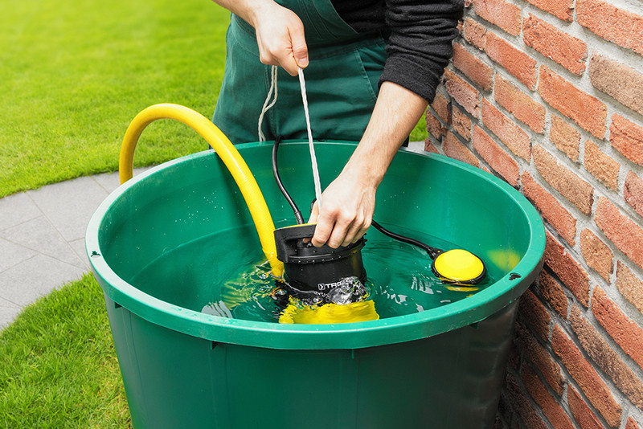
### length the barrel rim please
64 centimetres.

### What's the z-distance of the white rope at (310, 140) from the camera?
184 centimetres.

### which of the barrel rim and the brick at (550, 208) does the camera see from farther away
The brick.

